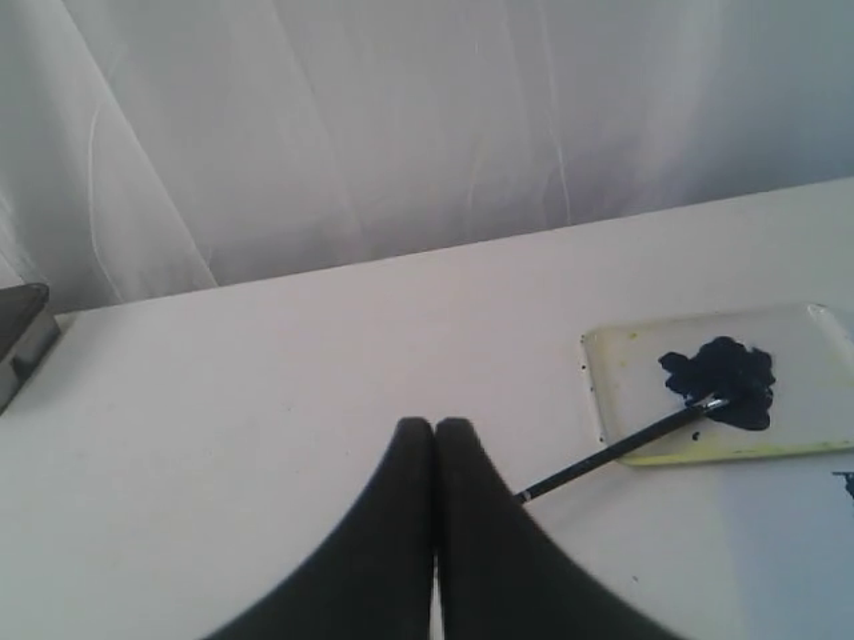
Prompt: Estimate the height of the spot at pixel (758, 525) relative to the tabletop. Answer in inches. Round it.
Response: About 0 in

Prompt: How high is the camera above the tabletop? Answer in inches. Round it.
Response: About 19 in

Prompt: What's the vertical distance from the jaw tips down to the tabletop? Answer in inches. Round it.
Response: About 15 in

